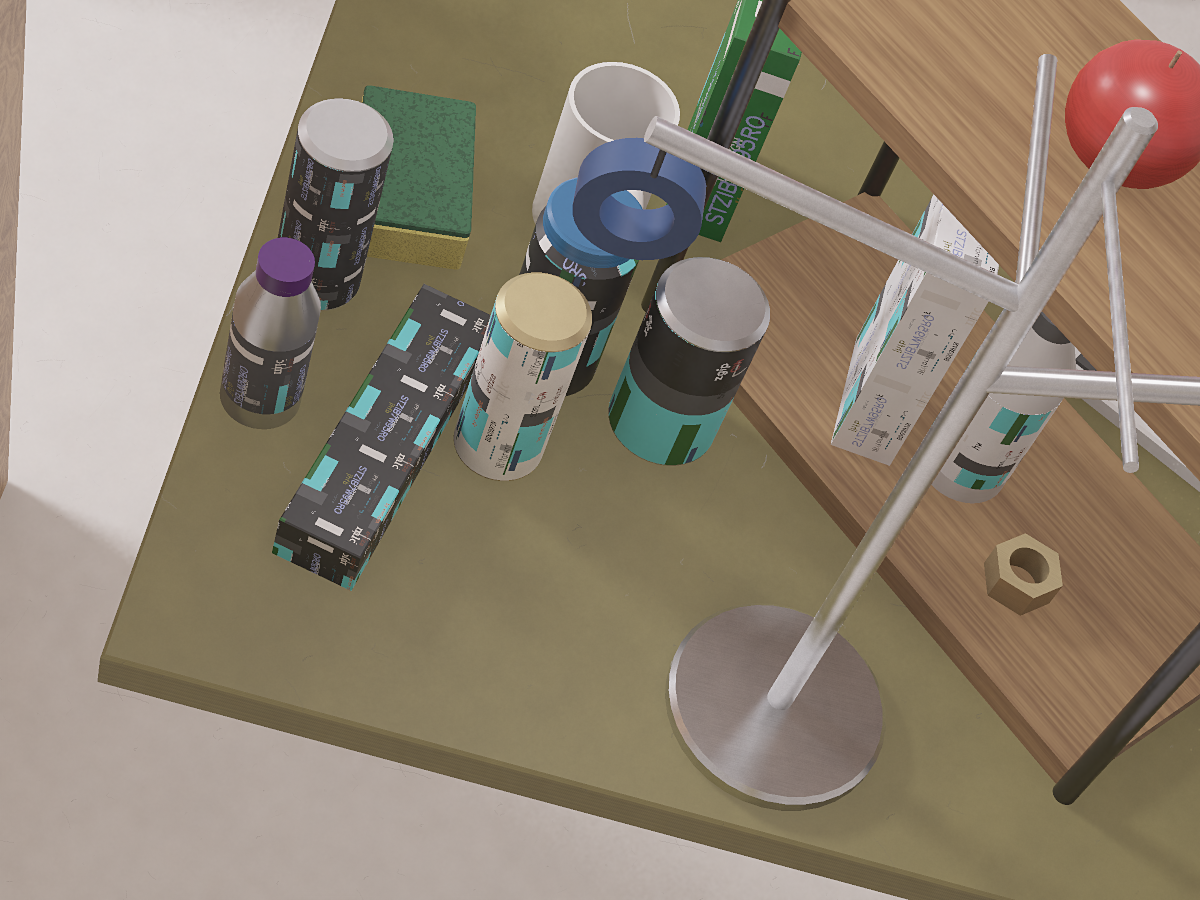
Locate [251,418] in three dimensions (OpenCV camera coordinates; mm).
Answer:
(-197, -18, 1275)

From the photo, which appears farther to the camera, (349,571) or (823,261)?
(823,261)

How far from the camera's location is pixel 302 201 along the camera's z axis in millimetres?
1266

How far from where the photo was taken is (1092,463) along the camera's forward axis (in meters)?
1.391

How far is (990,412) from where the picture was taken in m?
1.284

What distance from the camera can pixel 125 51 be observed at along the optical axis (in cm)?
262.9

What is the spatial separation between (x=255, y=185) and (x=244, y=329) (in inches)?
54.23

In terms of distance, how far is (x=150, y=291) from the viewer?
8.017ft

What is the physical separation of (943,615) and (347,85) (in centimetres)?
50.9

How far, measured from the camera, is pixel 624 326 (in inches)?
54.66

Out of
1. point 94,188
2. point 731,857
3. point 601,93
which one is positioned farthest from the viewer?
point 94,188

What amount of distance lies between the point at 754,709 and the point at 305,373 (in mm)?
312

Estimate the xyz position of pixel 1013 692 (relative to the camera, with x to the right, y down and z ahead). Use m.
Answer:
(0.234, 0.138, 1.280)

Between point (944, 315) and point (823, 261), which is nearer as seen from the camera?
point (944, 315)

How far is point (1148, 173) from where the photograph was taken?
1128mm

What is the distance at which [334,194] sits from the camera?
1.251 m

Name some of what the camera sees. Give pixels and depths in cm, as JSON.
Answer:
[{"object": "bottle", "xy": [271, 337], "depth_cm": 121.4}, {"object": "can", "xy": [688, 360], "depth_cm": 125.0}]

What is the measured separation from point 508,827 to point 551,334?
1075 millimetres
